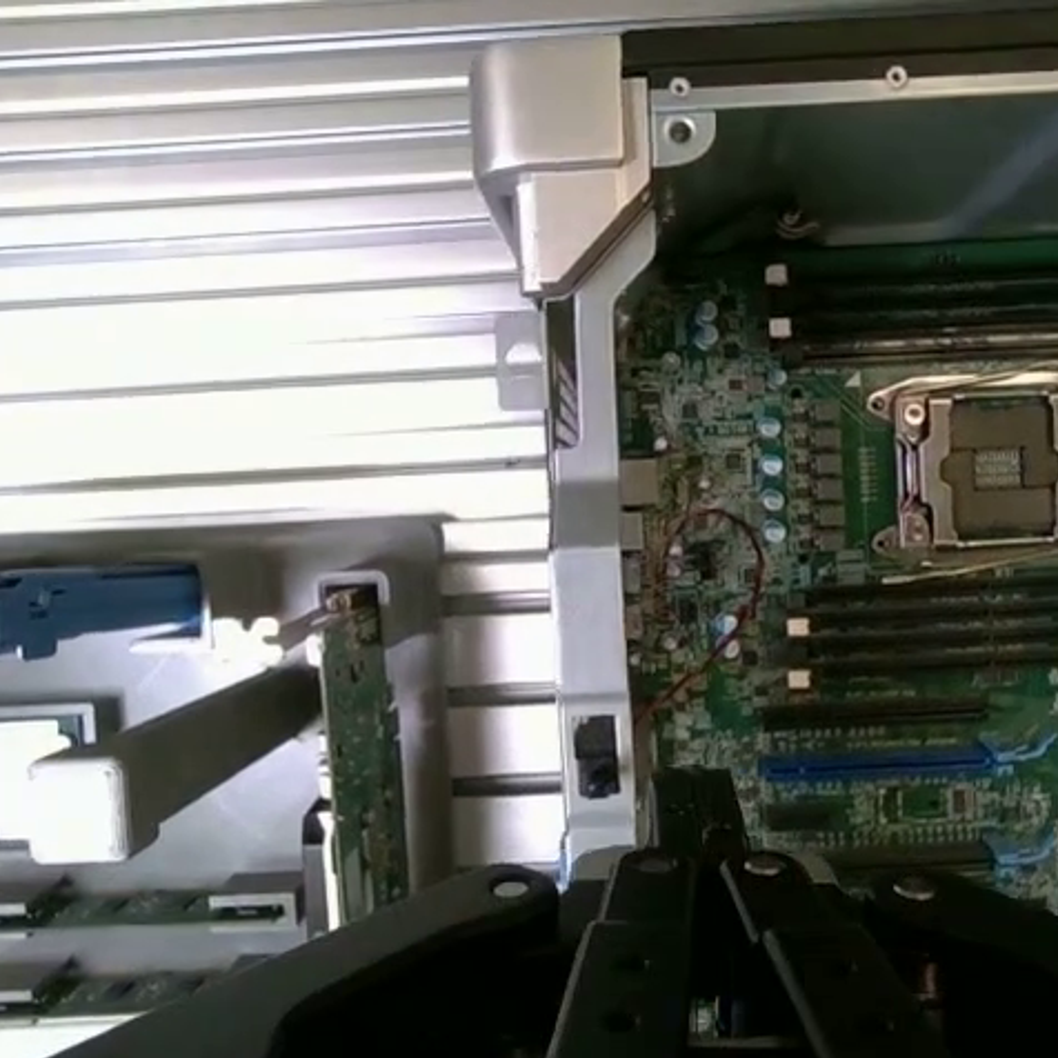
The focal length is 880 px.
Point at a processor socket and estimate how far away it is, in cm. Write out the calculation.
Location: (999, 450)
Endpoints: (993, 376), (1004, 545)
Apparent size = sqrt((1004 - 993)^2 + (545 - 376)^2) = 169 px
True size: about 6.8 cm
Depth = focal length * true size / apparent size = 880 * 6.8 / 169 = 35.4 cm
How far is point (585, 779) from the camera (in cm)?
20.7
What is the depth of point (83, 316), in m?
0.378
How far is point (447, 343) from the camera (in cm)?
37.3
